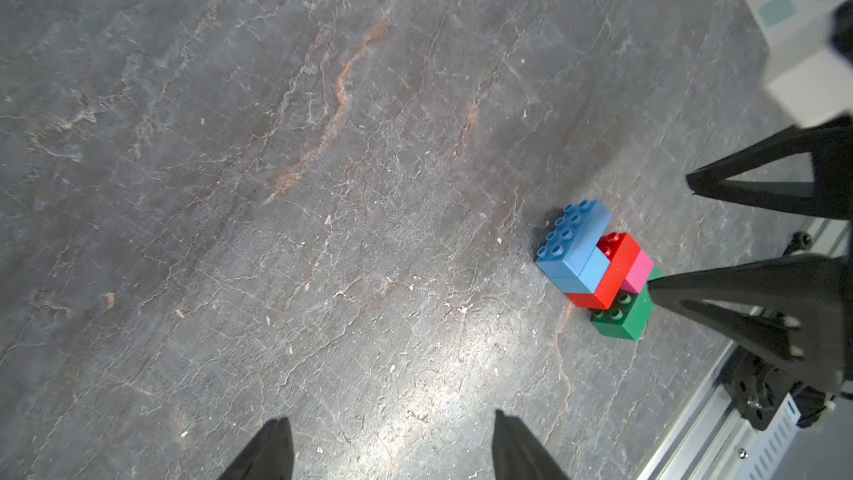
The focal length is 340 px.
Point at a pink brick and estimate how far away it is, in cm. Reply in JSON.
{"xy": [642, 269], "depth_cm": 29.2}
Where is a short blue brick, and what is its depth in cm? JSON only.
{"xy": [570, 241], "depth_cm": 27.5}
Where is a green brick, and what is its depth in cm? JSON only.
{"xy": [621, 322], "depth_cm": 28.3}
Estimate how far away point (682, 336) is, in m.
0.340
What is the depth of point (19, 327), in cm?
19.4
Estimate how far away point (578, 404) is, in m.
0.298
